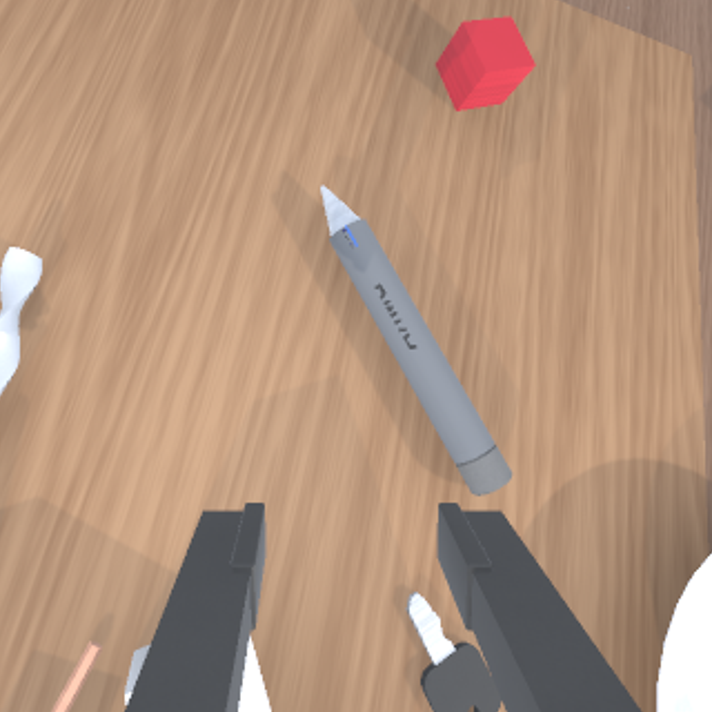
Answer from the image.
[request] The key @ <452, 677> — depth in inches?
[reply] Somewhere near 7.7 inches.
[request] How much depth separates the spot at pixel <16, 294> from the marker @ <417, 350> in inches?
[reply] It's 1.4 inches deeper.
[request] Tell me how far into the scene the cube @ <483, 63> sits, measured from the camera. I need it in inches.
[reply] Around 8.9 inches.
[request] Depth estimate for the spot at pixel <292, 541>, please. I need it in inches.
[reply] The camera is 7.5 inches from the spot at pixel <292, 541>.
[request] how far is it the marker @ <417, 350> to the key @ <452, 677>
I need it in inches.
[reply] Roughly 4.3 inches.
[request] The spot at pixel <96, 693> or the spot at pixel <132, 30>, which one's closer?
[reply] the spot at pixel <96, 693>
